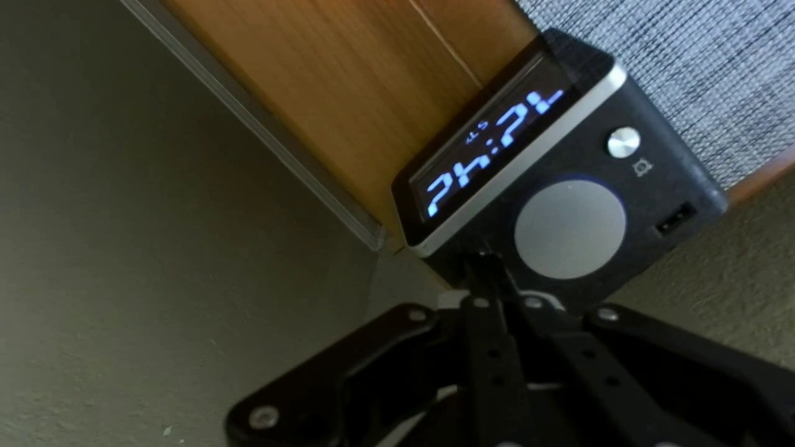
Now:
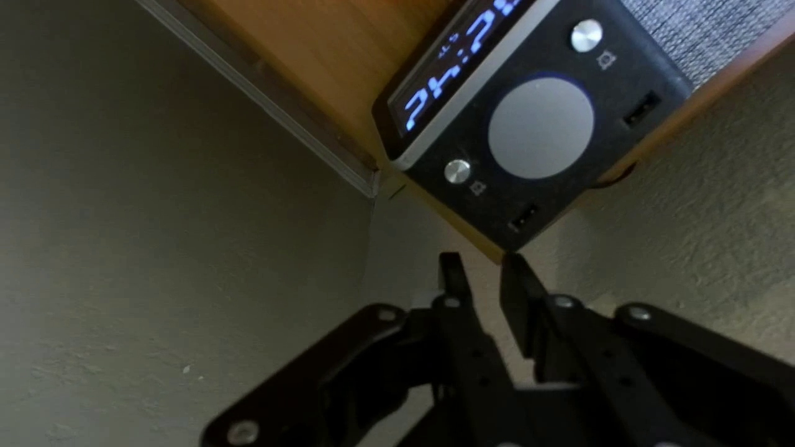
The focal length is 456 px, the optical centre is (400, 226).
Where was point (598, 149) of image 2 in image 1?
[628, 254]
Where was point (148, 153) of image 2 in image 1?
[156, 195]
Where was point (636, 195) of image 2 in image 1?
[652, 282]
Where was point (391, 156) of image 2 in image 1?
[410, 241]
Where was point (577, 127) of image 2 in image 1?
[608, 232]
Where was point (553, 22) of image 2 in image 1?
[590, 127]
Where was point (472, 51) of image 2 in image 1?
[502, 143]
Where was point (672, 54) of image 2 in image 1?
[700, 156]
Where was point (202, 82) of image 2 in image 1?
[219, 126]
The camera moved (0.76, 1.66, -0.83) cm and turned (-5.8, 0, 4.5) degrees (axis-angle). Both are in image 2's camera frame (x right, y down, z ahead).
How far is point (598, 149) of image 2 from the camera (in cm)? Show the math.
In image 1: (628, 254)
Lens distortion: small
Corrected for the turn = (628, 254) rotated by (5.8, 0, -4.5) degrees = (628, 190)
Parallax in y = 190 - 149 = 41 px
Pixels from centre = 190 - 226 = -36 px
Depth = (focal length × move down - pixels from centre × move ahead) / parallax = (456 × 1.66 - (-36) × (-0.83)) / 41 = (756.96 - 29.88) / 41 = 727.08 / 41 = 17.7 cm
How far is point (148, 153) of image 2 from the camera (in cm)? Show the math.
In image 1: (156, 195)
Lens distortion: small
Corrected for the turn = (156, 195) rotated by (5.8, 0, -4.5) degrees = (150, 168)
Parallax in y = 168 - 153 = 15 px
Pixels from centre = 168 - 226 = -58 px
Depth = (focal length × move down - pixels from centre × move ahead) / parallax = (456 × 1.66 - (-58) × (-0.83)) / 15 = (756.96 - 48.14) / 15 = 708.82 / 15 = 47.3 cm
